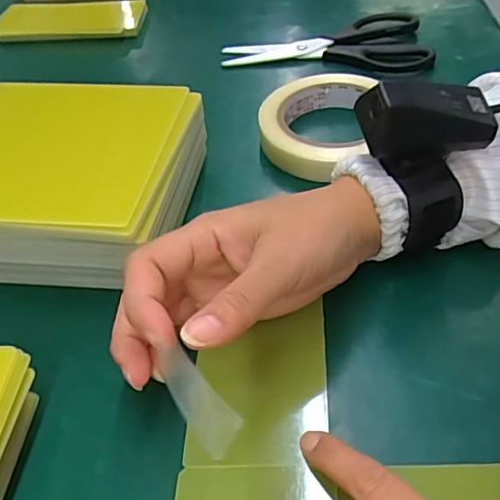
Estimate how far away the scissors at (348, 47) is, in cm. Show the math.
Edges: (221, 50), (434, 50)
Actual size across the line of sight ≈ 20.4 cm
Size in pixels = 434 − 221 = 213 px
Focal length ≈ 550 px
Depth = focal length × actual size / size in pixels = 550 × 20.4 / 213 = 52.7 cm
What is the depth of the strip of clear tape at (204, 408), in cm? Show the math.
Edges: (158, 350), (233, 441)
Actual size across the line of sight ≈ 4.8 cm
Size in pixels = √((233 − 158)² + (441 − 350)²) = 118 px
Depth = focal length × actual size / size in pixels = 550 × 4.8 / 118 = 22.4 cm
